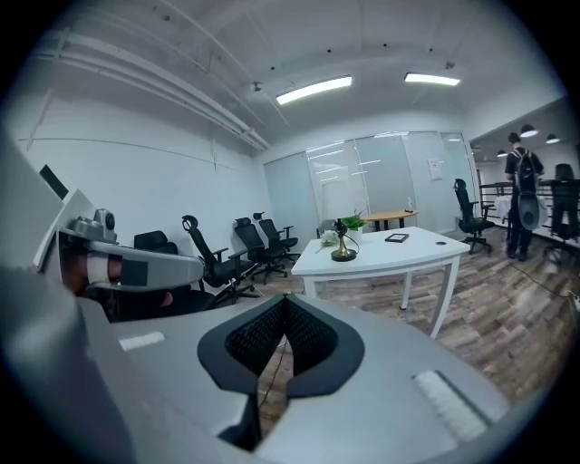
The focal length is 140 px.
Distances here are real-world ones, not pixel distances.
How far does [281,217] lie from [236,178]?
1334mm

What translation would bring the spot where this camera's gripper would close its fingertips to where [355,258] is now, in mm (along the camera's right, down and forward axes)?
(319, 91, 501)

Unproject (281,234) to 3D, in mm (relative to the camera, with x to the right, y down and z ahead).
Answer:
(-209, 139, 3251)

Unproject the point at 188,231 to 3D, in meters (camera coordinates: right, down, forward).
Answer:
(-1.049, 0.032, 1.232)

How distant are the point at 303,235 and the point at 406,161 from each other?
2.745m

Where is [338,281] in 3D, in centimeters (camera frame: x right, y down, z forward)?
(64.2, 70.4, 169.6)

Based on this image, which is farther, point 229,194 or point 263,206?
point 263,206

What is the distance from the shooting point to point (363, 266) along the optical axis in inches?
20.38

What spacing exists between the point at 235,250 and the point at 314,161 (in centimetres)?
239.6

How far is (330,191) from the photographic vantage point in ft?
1.892

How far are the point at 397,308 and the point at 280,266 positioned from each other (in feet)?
6.228

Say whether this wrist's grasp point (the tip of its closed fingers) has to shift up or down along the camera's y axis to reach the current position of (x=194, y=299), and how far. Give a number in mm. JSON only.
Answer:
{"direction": "down", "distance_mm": 592}

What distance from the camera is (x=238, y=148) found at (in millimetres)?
2647

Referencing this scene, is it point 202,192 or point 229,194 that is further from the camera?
point 229,194

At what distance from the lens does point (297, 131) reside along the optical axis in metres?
2.743

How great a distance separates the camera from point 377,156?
2304 mm

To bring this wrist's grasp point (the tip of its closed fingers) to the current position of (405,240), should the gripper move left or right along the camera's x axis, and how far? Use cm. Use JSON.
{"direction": "right", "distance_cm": 67.5}

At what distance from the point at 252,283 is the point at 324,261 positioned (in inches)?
69.81

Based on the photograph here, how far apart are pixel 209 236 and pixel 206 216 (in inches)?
11.55

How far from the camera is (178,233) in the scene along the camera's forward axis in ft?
4.510

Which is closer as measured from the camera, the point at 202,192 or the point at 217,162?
the point at 202,192

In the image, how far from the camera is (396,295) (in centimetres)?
110.5

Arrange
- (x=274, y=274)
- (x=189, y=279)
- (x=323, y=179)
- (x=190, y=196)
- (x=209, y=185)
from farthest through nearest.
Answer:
(x=323, y=179)
(x=274, y=274)
(x=209, y=185)
(x=190, y=196)
(x=189, y=279)

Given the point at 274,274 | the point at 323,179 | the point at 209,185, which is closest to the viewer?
the point at 209,185

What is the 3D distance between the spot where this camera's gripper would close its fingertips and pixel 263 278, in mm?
2251

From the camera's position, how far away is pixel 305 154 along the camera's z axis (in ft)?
9.148

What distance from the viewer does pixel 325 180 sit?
2.755m
